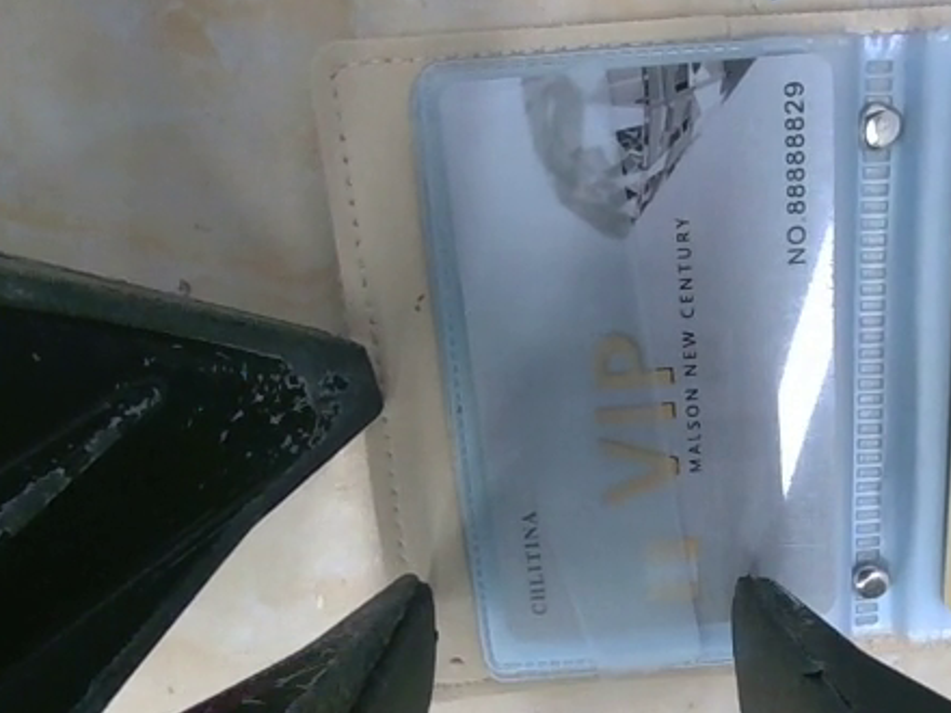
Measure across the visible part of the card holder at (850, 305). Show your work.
Physical size ≈ 10.4 cm
Edge pixels: (882, 11), (929, 640)
Apparent size = √((929 - 882)² + (640 - 11)²) = 631 px
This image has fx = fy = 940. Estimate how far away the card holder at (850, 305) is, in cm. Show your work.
Depth = focal length · physical size / apparent size = 940 · 10.4 / 631 = 15.5 cm
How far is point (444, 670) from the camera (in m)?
0.165
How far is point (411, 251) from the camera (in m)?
0.142
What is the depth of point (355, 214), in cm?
14.0
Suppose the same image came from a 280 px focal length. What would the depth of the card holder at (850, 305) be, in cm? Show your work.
Depth = focal length · physical size / apparent size = 280 · 10.4 / 631 = 4.6 cm
